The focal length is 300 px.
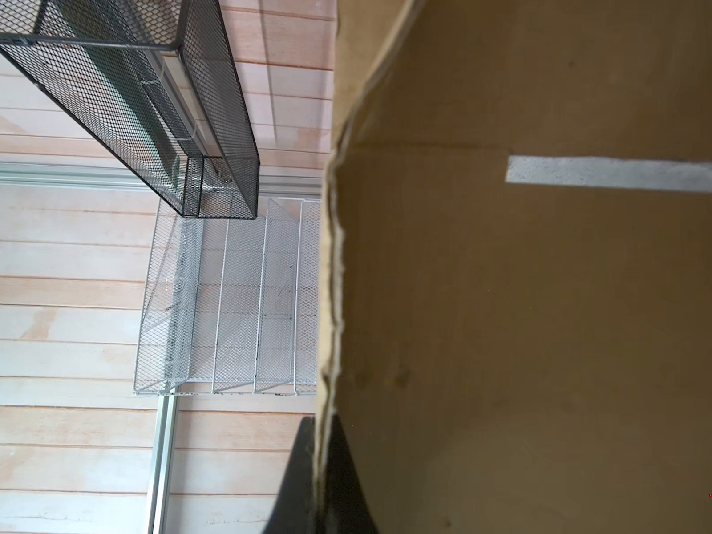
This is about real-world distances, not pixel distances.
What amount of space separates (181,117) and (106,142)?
0.495 feet

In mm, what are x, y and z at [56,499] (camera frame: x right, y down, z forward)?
(-557, 409, 495)

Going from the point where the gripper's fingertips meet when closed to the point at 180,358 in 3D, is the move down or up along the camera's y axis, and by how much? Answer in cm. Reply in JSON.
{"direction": "down", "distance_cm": 11.7}

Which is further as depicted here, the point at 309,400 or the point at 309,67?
the point at 309,400

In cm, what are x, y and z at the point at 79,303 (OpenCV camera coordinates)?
(-57.5, 7.2, 55.4)

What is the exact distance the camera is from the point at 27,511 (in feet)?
1.58

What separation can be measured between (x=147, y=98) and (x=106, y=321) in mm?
470

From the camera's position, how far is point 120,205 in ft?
1.96

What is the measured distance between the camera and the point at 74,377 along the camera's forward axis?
0.53 m

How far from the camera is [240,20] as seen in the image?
0.33 m

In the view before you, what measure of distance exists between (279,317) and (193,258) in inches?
8.36

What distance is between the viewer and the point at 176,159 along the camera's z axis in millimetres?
394

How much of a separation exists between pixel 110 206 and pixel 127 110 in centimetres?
43.9

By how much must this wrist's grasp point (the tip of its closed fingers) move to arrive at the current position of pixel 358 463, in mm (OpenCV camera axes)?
(14, 26, 29)

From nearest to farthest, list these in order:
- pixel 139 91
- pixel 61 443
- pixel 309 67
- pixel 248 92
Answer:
pixel 139 91, pixel 309 67, pixel 248 92, pixel 61 443

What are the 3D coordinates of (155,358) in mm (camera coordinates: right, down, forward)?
(-372, 160, 513)

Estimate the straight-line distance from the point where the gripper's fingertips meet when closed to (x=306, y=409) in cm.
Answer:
56.8

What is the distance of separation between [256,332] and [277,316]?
5.3cm

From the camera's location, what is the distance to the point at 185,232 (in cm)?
57.7

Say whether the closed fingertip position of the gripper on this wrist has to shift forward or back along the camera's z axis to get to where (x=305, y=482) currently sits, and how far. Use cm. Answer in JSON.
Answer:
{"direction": "back", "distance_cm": 2.9}

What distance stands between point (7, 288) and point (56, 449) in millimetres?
326

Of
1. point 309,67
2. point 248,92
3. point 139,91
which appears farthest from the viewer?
point 248,92

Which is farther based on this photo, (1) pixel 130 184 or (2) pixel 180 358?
(1) pixel 130 184

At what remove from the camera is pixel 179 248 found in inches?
22.42

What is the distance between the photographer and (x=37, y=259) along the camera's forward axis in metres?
0.55

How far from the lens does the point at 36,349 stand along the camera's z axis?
527 millimetres

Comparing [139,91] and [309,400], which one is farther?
[309,400]
